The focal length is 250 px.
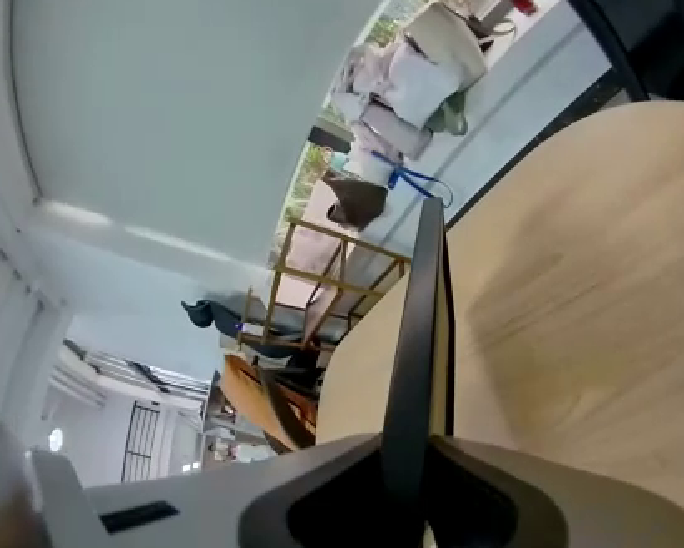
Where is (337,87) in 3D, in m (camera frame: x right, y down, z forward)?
(-0.045, -0.606, 0.766)

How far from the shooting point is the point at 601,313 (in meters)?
0.127

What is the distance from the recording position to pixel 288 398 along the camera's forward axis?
3.035 ft

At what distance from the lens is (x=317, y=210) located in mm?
1661

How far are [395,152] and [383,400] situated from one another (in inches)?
33.13

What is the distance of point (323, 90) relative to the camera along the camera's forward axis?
0.894 metres

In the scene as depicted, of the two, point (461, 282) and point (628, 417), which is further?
point (461, 282)

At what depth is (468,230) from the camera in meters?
0.336

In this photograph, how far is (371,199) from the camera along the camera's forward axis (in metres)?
0.986

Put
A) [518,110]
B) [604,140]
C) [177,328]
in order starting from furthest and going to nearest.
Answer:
[177,328]
[518,110]
[604,140]

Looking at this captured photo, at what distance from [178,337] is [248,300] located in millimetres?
1274

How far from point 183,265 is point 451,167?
1549 millimetres

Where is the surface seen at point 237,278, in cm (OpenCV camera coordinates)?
(-65.6, 2.0, 160.6)

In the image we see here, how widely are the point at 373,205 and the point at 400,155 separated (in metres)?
0.214

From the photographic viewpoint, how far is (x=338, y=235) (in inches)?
41.09

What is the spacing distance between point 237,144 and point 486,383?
128.3 cm

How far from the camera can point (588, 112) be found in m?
0.534

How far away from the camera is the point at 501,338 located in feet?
0.709

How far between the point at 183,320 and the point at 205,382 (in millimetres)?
1672

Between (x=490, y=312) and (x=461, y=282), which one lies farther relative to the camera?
(x=461, y=282)

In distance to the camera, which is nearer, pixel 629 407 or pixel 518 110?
pixel 629 407

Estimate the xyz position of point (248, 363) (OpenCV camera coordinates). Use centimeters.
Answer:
(-36.0, 32.2, 92.0)

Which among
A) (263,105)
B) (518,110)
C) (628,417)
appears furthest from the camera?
(263,105)
